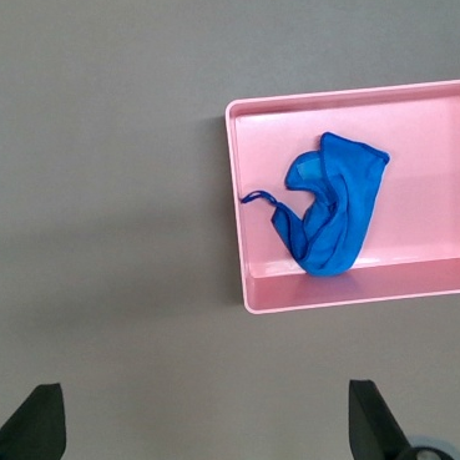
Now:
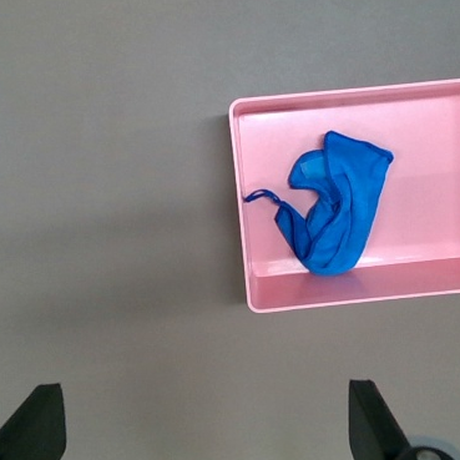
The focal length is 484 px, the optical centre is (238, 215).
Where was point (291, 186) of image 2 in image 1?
[287, 187]
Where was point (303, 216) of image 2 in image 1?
[300, 217]
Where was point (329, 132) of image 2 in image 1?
[326, 134]
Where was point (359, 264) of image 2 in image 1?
[356, 265]
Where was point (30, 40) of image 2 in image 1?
[27, 42]
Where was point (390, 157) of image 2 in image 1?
[386, 158]
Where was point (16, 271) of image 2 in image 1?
[13, 272]
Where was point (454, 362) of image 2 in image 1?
[450, 362]
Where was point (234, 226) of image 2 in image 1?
[231, 227]
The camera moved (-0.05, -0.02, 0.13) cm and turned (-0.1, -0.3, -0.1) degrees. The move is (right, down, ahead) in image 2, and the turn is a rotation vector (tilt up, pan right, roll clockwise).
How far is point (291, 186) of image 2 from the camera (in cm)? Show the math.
In image 1: (287, 187)
Lens distortion: small
With the camera's turn undone = (287, 187) rotated by (0.1, 0.3, 0.1) degrees = (290, 186)
Shift in x = 290 - 291 = -1 px, too small to triangulate
Depth ≈ 63.0 cm
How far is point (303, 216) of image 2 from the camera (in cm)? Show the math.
In image 1: (300, 217)
Lens distortion: small
With the camera's turn undone = (300, 217) rotated by (0.1, 0.3, 0.1) degrees = (303, 216)
Shift in x = 303 - 303 = 0 px, too small to triangulate
Depth ≈ 63.7 cm
